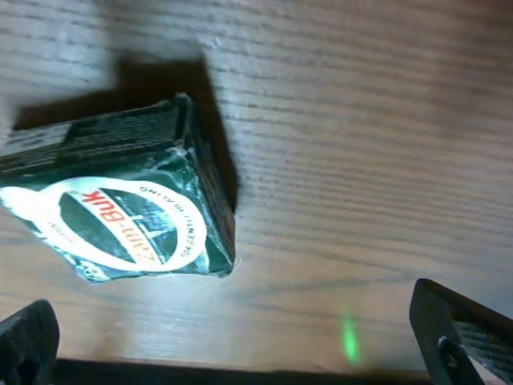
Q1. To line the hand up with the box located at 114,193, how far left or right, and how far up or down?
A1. left by 3.0 centimeters, up by 3.0 centimeters

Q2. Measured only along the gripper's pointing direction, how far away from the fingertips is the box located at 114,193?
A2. 1.6 centimeters

